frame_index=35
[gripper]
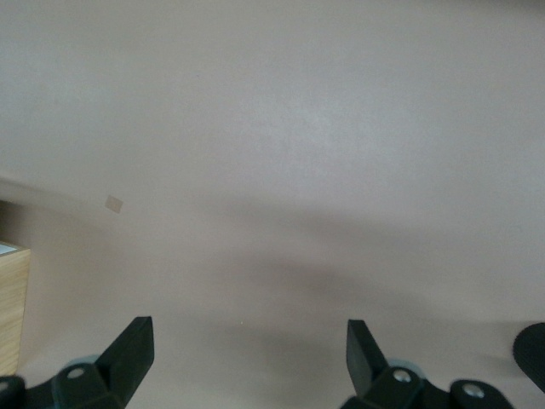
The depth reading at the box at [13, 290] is 0.583 m.
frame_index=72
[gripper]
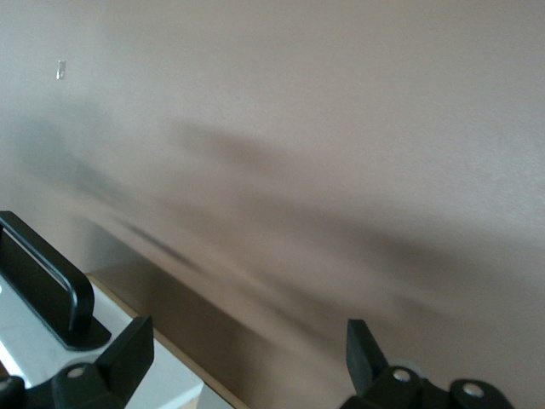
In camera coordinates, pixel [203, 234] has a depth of 0.365 m.
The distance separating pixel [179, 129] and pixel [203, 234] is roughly 0.128 m.
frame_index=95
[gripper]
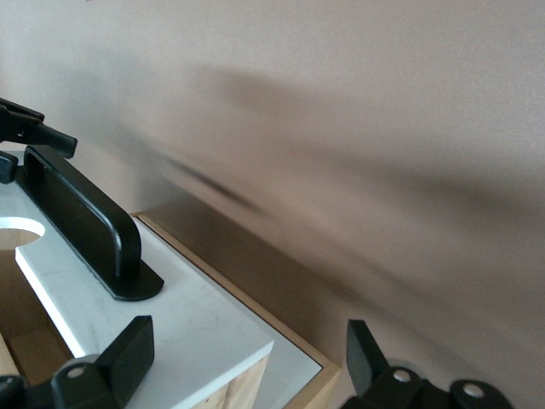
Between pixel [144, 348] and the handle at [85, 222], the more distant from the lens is the handle at [85, 222].
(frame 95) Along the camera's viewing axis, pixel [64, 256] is 0.210 m out.
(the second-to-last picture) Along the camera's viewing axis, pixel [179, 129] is 0.387 m out.
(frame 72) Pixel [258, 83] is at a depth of 0.328 m.
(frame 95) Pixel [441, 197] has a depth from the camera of 0.217 m.
